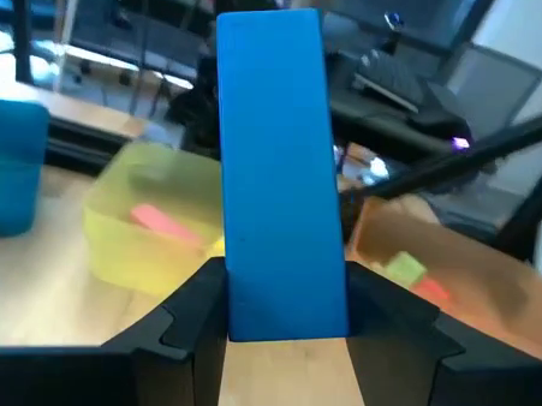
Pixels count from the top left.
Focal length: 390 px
Q1. which one is more distant the pink block at (168, 222) or the surface at (147, 234)
A1. the pink block at (168, 222)

Q2. Say which is more distant from the camera: the blue bar at (280, 172) or the yellow tray at (130, 232).
A2. the yellow tray

Q3. In this picture, how far from the camera is the surface at (493, 305), in mm?
A3. 412 millimeters

Q4. Tell me how far into the scene the surface at (70, 183) sits, measured from the camera. Answer in mm.
A4. 375 millimeters

Q5. Is the surface at (179, 202) in front of the surface at (301, 36), as seen from the camera? (Y/N)
A5. N

